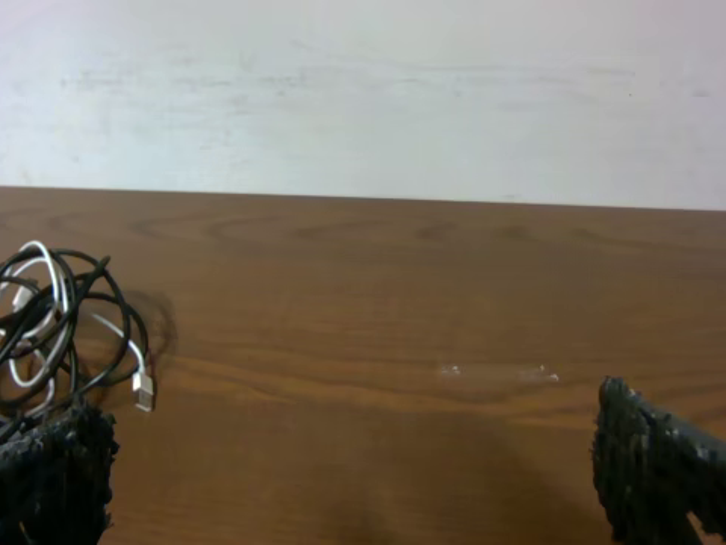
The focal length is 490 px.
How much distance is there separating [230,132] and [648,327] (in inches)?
19.03

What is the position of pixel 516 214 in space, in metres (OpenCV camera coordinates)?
(0.175, -0.067, 0.570)

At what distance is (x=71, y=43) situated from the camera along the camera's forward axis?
559 millimetres

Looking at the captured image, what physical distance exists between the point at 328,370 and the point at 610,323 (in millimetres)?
225

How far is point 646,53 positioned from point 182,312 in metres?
0.523

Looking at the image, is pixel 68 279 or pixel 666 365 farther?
pixel 666 365

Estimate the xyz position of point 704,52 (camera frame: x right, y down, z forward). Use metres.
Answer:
(0.343, -0.222, 0.505)

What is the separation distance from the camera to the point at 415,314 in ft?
1.335

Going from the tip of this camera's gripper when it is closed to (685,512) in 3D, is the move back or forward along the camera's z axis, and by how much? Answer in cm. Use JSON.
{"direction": "back", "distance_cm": 2.7}

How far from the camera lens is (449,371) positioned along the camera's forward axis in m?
0.348

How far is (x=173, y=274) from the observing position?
0.463 metres

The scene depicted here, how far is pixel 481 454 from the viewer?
28.8 cm

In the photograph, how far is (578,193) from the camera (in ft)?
1.922

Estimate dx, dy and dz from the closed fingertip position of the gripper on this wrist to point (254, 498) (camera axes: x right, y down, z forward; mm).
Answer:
(-54, 88, 168)

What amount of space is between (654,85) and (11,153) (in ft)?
2.599

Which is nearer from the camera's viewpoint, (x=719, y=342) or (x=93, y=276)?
(x=93, y=276)

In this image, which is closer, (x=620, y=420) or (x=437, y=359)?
(x=620, y=420)

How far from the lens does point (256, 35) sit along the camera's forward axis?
535 mm

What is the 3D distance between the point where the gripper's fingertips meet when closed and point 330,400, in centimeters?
23.6

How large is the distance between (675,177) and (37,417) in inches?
25.63

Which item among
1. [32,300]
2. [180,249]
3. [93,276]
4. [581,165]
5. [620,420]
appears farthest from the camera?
[581,165]

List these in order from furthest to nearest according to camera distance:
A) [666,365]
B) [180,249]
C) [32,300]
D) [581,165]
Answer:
[581,165], [180,249], [666,365], [32,300]

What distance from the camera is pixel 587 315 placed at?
0.404 meters

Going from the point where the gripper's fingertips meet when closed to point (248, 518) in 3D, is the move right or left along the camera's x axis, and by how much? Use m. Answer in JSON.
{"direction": "left", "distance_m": 0.055}

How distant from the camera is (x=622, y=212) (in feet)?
1.874

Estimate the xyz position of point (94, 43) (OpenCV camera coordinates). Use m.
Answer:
(-0.315, -0.269, 0.557)

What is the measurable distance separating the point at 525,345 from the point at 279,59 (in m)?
0.403
